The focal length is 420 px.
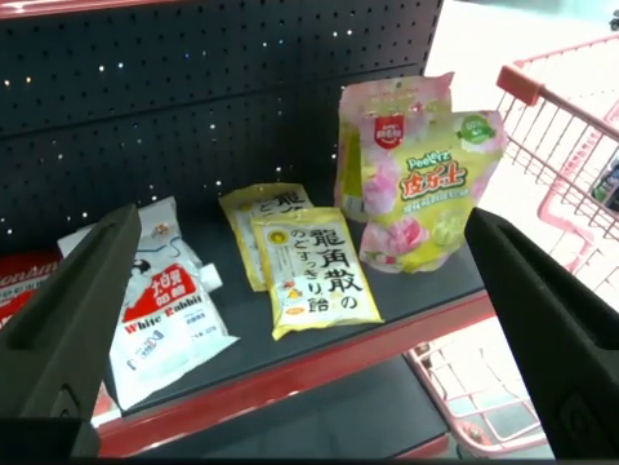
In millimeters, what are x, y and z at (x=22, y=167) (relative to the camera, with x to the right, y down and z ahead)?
(-354, -80, 494)

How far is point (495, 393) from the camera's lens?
2.901ft

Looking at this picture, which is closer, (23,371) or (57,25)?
(23,371)

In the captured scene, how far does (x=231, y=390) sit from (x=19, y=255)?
1.162 feet

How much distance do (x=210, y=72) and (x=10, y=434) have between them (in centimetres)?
53.1

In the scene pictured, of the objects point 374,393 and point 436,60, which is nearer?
point 436,60

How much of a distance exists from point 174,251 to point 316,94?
300 mm

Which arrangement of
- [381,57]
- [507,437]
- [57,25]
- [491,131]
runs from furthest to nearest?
[507,437] > [381,57] > [491,131] > [57,25]

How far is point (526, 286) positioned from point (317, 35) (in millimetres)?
532

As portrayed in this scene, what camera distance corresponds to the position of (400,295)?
55.2cm

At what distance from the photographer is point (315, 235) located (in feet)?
1.902

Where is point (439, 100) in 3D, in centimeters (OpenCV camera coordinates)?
(16.8, -17.3, 57.5)

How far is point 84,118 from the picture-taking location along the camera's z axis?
0.493 m

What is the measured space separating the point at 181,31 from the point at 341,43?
0.216 m

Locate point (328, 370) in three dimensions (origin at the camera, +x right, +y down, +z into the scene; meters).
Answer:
(0.021, 0.164, 0.504)

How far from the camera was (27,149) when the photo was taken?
1.585ft

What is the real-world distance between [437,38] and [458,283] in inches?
14.49

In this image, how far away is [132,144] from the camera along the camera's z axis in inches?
21.14

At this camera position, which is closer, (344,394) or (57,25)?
(57,25)

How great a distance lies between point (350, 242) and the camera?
58.0 cm

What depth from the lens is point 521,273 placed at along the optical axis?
0.355ft

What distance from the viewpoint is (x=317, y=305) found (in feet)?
1.647

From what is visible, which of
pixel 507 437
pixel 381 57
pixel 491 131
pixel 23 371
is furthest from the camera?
pixel 507 437
